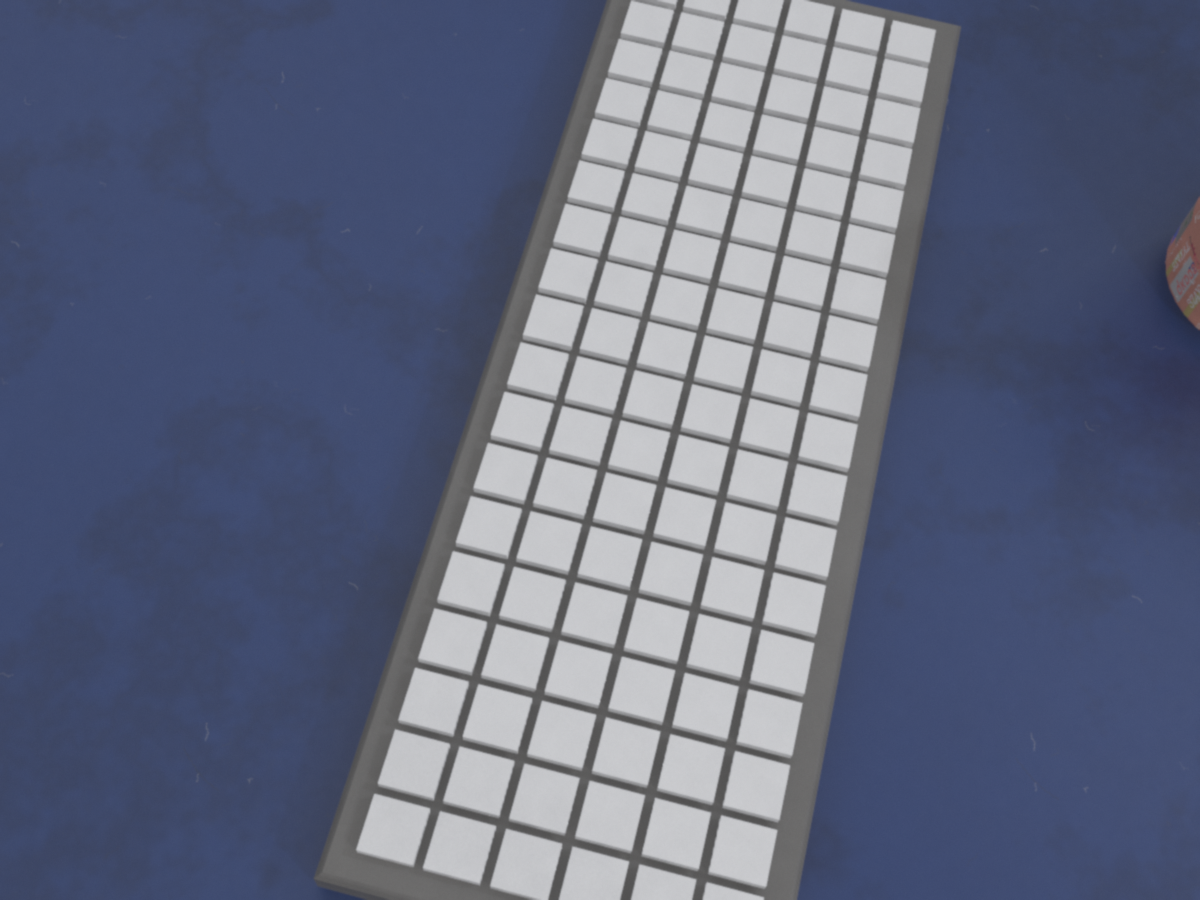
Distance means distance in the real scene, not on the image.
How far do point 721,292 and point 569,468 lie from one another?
0.272ft

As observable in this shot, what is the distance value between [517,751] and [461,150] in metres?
0.226

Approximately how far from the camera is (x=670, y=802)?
43.1 cm

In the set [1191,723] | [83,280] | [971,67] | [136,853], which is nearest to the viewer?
[136,853]

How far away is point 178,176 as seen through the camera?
54.0 cm

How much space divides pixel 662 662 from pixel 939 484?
11.5cm

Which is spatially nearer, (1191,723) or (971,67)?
(1191,723)

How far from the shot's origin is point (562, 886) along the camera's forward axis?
1.376 feet

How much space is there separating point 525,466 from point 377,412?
58 mm

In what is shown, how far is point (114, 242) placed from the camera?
0.527 meters

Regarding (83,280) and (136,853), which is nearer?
(136,853)

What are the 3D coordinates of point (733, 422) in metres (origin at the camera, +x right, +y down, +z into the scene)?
(0.042, -0.009, 0.488)

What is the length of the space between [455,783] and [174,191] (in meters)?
0.238

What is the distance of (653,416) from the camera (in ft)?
1.599

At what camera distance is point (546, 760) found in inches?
17.21

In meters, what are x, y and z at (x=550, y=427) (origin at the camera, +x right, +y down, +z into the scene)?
(-0.016, -0.007, 0.487)

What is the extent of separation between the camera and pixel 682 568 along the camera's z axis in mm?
464

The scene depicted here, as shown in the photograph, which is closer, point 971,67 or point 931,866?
point 931,866

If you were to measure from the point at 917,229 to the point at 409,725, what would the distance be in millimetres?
242

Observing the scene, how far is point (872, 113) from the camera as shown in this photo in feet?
1.810

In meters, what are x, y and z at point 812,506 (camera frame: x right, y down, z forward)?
(0.066, 0.017, 0.476)

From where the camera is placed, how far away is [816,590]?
463mm

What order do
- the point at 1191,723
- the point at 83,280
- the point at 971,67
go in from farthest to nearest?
the point at 971,67 > the point at 83,280 > the point at 1191,723
